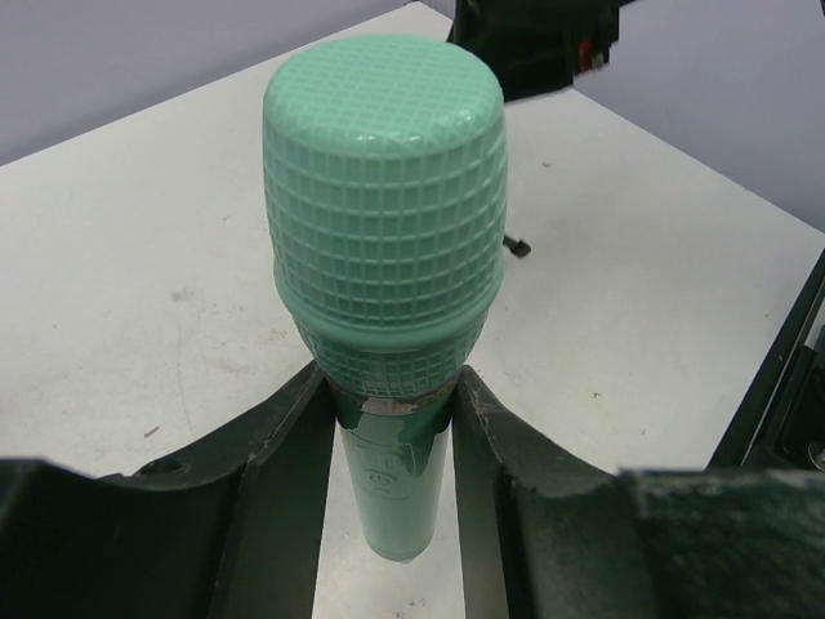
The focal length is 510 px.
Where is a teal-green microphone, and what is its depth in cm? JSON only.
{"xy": [384, 147], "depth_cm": 6.6}
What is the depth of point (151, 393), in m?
0.406
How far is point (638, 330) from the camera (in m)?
0.506
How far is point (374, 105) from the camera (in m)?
0.070
